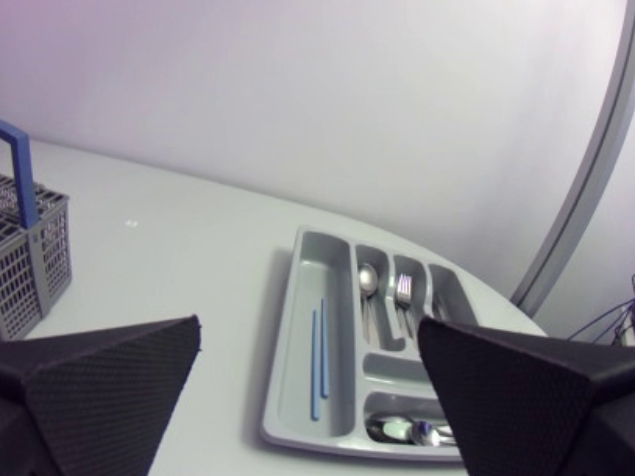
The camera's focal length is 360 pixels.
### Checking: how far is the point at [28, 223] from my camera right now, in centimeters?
around 24.9 centimeters

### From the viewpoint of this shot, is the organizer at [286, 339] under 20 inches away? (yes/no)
yes

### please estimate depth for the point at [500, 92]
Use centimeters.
around 68.8 centimeters

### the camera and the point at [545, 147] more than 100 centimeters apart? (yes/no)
no

